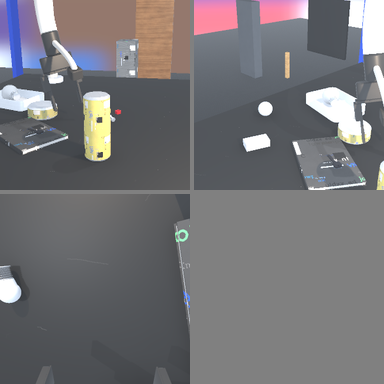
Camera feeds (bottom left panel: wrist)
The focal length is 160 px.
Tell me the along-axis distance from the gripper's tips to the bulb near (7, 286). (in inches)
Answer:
Estimated 2.0 inches.
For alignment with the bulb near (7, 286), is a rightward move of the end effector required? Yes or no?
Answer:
No
